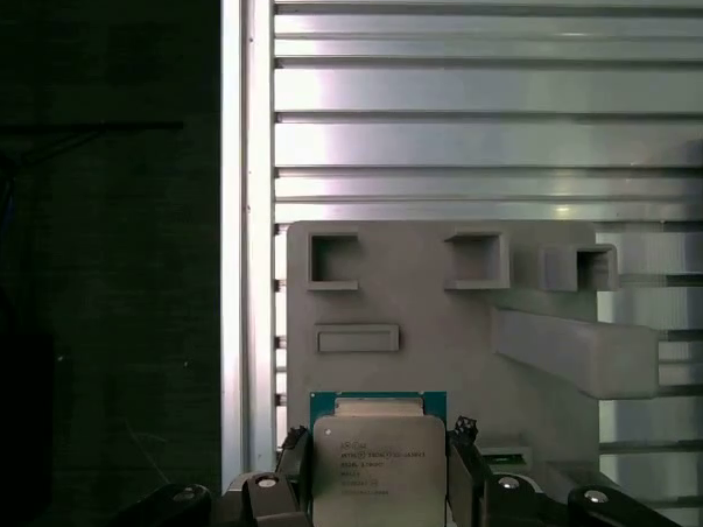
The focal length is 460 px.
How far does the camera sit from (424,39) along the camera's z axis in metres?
0.335

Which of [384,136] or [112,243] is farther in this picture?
[112,243]

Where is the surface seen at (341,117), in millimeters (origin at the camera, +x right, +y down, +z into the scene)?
(-8, -105, 333)

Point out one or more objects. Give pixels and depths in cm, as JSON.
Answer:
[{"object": "upright post", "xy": [573, 349], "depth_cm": 19.8}, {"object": "grey tray", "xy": [445, 331], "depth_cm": 32.0}, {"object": "cpu", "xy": [380, 476], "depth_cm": 14.7}]

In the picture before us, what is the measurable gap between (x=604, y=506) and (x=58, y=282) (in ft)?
4.279

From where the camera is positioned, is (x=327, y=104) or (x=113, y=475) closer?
(x=327, y=104)

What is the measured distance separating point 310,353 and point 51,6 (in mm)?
1339

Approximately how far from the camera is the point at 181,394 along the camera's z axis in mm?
1132

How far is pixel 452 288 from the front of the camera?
293 mm

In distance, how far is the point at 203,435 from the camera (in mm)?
1128

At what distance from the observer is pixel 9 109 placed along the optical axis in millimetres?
1157

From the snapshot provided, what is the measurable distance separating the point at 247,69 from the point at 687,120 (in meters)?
0.324

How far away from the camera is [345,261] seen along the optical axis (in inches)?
12.66

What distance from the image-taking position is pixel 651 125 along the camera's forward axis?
0.337 metres

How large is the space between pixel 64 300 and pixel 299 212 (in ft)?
3.494

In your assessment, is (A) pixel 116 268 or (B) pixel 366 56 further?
(A) pixel 116 268

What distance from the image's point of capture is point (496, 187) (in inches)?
13.12

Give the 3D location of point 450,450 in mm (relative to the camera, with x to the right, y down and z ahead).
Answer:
(32, 60, 147)
